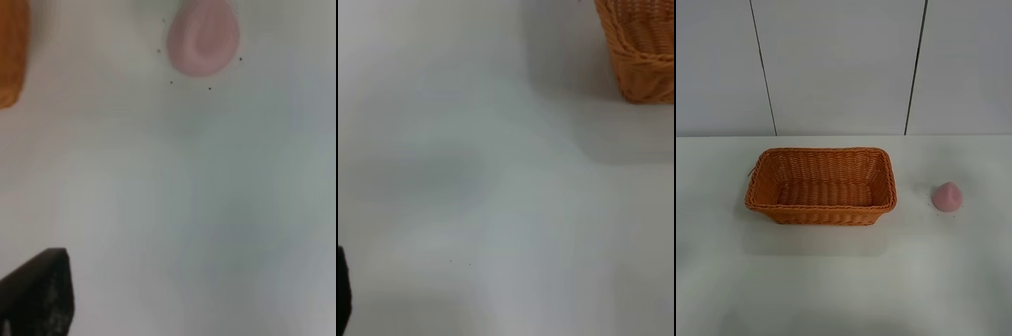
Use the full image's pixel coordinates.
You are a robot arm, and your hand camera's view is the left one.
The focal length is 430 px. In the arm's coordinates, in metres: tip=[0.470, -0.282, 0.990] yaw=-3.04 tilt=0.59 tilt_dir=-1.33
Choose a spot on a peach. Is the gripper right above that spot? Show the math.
Peach: pixel (202, 38)
Going straight down, the gripper lands at: (238, 257)
Gap right in the image ≈ -0.029 m
Gap up in the image ≈ 0.183 m
Image right, in the arm's axes = (cos(yaw), sin(yaw)) = (cos(-3.04), sin(-3.04)) = (-0.995, -0.101)
Image up, in the arm's axes = (-sin(yaw), cos(yaw)) = (0.101, -0.995)
Move = gap right × image right + gap up × image up = -0.029 × (-0.995, -0.101) + 0.183 × (0.101, -0.995) = (0.047, -0.179) m
Target = tip + move = (0.470, -0.282) + (0.047, -0.179) = (0.517, -0.461) m
Distance to move = √(0.047² + (-0.179)²) = 0.185 m
Lined up (within 0.02 m)? 0.185 ≥ 0.02, so no
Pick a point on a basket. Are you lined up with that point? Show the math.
Basket: pixel (7, 57)
Going straight down, the gripper lands at: (238, 257)
Gap right in the image ≈ -0.174 m
Gap up in the image ≈ 0.152 m
Image right, in the arm's axes = (cos(yaw), sin(yaw)) = (cos(-3.04), sin(-3.04)) = (-0.995, -0.101)
Image up, in the arm's axes = (-sin(yaw), cos(yaw)) = (0.101, -0.995)
Move = gap right × image right + gap up × image up = -0.174 × (-0.995, -0.101) + 0.152 × (0.101, -0.995) = (0.188, -0.134) m
Target = tip + move = (0.470, -0.282) + (0.188, -0.134) = (0.658, -0.416) m
Distance to move = √(0.188² + (-0.134)²) = 0.231 m
Lined up (within 0.02 m)? 0.231 ≥ 0.02, so no
